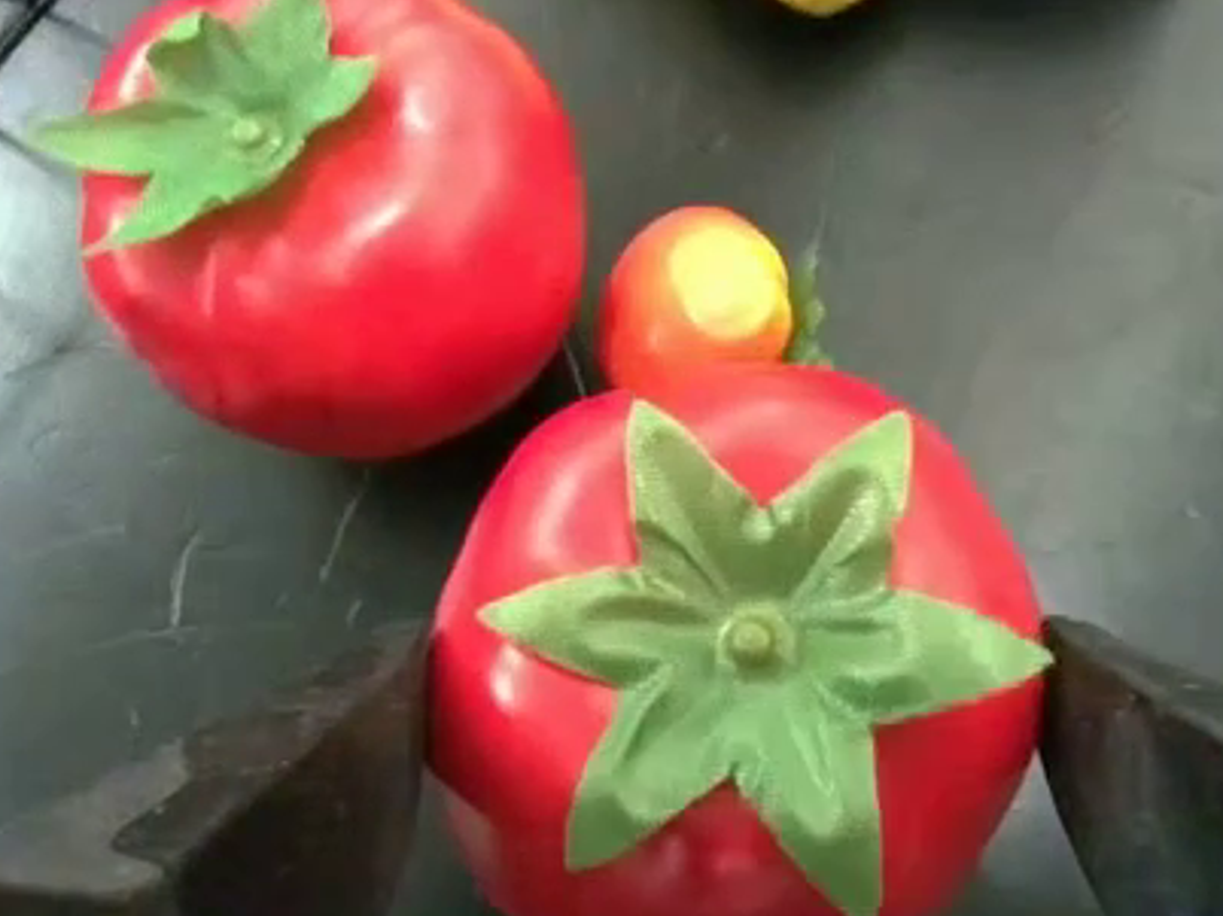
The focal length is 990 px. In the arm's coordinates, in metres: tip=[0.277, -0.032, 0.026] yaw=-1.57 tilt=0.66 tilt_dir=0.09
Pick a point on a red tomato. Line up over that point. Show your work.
Red tomato: pixel (722, 674)
Spot straight below the gripper: (735, 662)
Error right in the picture ≈ -0.002 m
Error up in the picture ≈ -0.004 m
Picture right, in the arm's axes = (cos(yaw), sin(yaw)) = (cos(-1.57), sin(-1.57)) = (0.001, -1.000)
Picture up, in the arm's axes = (-sin(yaw), cos(yaw)) = (1.000, 0.001)
Move = error right · picture right + error up · picture up = -0.002 · (0.001, -1.000) + (-0.004) · (1.000, 0.001) = (-0.004, 0.002) m
New position = tip + move = (0.277, -0.032) + (-0.004, 0.002) = (0.273, -0.030) m
Length of the move = √((-0.004)² + 0.002²) = 0.004 m
Lined up before the move (within 0.02 m)? 0.004 < 0.02, so yes
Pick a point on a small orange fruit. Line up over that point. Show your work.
Small orange fruit: pixel (689, 290)
Spot straight below the gripper: (735, 662)
Error right in the picture ≈ -0.005 m
Error up in the picture ≈ 0.049 m
Picture right, in the arm's axes = (cos(yaw), sin(yaw)) = (cos(-1.57), sin(-1.57)) = (0.001, -1.000)
Picture up, in the arm's axes = (-sin(yaw), cos(yaw)) = (1.000, 0.001)
Move = error right · picture right + error up · picture up = -0.005 · (0.001, -1.000) + 0.049 · (1.000, 0.001) = (0.049, 0.005) m
New position = tip + move = (0.277, -0.032) + (0.049, 0.005) = (0.326, -0.027) m
Length of the move = √(0.049² + 0.005²) = 0.049 m
Lined up before the move (within 0.02 m)? 0.049 ≥ 0.02, so no
